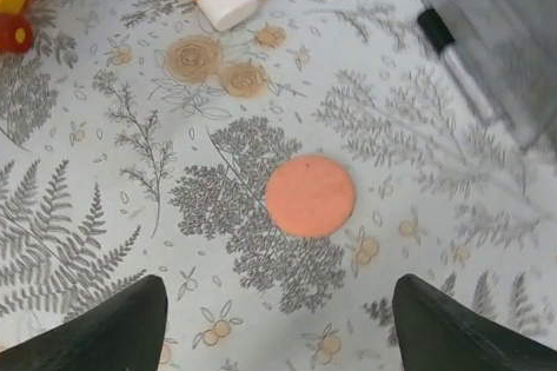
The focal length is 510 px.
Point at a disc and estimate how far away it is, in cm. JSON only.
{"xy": [311, 196], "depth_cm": 30.0}
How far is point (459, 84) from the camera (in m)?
0.323
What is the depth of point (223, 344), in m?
0.281
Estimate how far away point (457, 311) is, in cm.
11.1
